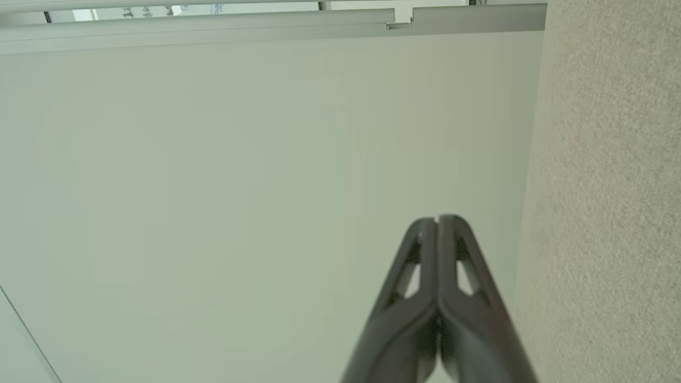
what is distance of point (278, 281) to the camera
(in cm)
98.5 centimeters
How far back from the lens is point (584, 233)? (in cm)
31.1 centimeters
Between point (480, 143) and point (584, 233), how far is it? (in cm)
52.3 centimeters
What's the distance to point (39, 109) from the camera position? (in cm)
81.8 centimeters
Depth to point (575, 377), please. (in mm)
345 millimeters
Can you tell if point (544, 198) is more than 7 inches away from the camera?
yes
